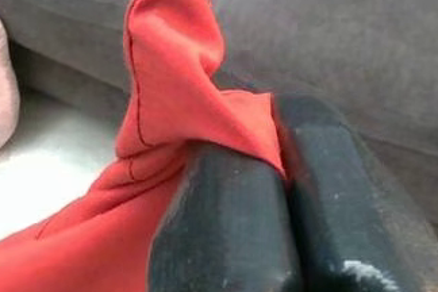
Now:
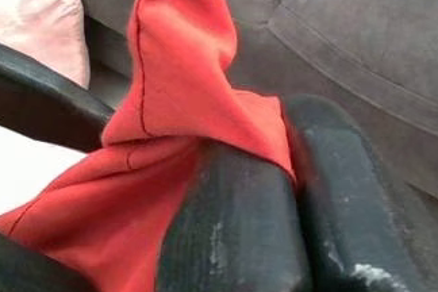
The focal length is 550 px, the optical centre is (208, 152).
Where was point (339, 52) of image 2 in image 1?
[255, 57]
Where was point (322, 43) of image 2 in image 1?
[238, 51]
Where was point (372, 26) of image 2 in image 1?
[282, 31]
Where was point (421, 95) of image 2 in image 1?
[332, 92]
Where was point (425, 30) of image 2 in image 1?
[331, 31]
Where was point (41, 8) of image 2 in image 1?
out of view
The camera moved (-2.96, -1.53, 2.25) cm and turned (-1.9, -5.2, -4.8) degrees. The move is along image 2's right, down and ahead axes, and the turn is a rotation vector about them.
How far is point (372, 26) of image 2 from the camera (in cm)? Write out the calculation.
Same point in image 1: (282, 31)
Lens distortion: small
Corrected for the turn = (282, 31) rotated by (1.9, 5.2, 4.8) degrees = (345, 18)
Parallax in x = 345 - 372 = -27 px
Pixels from centre = 345 - 208 = 137 px
Depth = (focal length * move right - pixels from centre * move ahead) / parallax = (550 * (-2.96) - 137 * 2.25) / (-27) = (-1628 - 308.25) / (-27) = -1936.25 / (-27) = 71.7 cm
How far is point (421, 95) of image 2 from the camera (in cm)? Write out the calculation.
Same point in image 1: (332, 92)
Lens distortion: small
Corrected for the turn = (332, 92) rotated by (1.9, 5.2, 4.8) degrees = (392, 85)
Parallax in x = 392 - 421 = -29 px
Pixels from centre = 392 - 208 = 184 px
Depth = (focal length * move right - pixels from centre * move ahead) / parallax = (550 * (-2.96) - 184 * 2.25) / (-29) = (-1628 - 414) / (-29) = -2042 / (-29) = 70.4 cm
